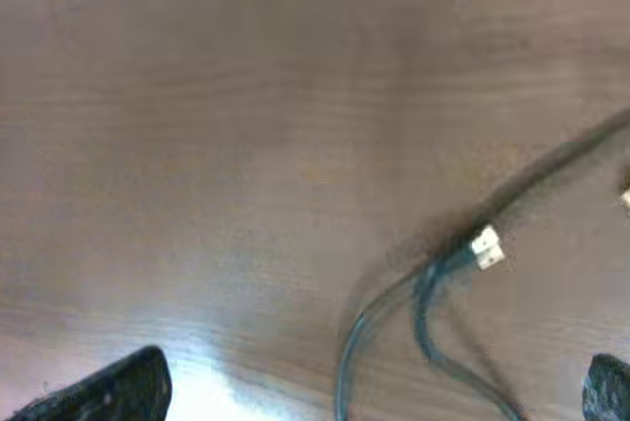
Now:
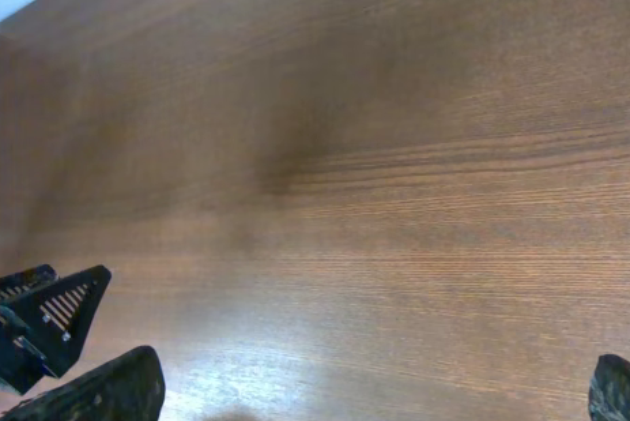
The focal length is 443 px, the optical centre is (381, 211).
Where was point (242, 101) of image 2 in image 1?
[179, 200]
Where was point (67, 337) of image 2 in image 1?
moved
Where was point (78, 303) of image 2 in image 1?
moved
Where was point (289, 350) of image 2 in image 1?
out of view
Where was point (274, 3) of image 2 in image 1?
[240, 19]
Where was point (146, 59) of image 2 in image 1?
[3, 66]
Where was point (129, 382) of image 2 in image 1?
on the gripper
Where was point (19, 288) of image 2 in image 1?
out of view
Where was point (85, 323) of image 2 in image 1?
moved
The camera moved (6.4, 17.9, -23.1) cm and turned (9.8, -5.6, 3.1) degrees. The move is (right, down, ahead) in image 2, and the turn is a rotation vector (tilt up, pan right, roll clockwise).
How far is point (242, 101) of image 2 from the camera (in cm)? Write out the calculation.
Same point in image 1: (179, 200)
Lens distortion: small
Without the rotation = (179, 200) rotated by (-9.8, 5.6, -3.1) degrees = (229, 285)
Parallax in y = 285 - 101 = 184 px
Pixels from centre = 285 - 211 = 74 px
Depth = (focal length * move down - pixels from centre * move ahead) / parallax = (443 * 17.9 - 74 * (-23.1)) / 184 = (7929.7 - (-1709.4)) / 184 = 9639.1 / 184 = 52.4 cm
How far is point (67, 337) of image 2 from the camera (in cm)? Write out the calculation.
Same point in image 1: it moved, so can't triangulate
Estimated depth: about 32.9 cm
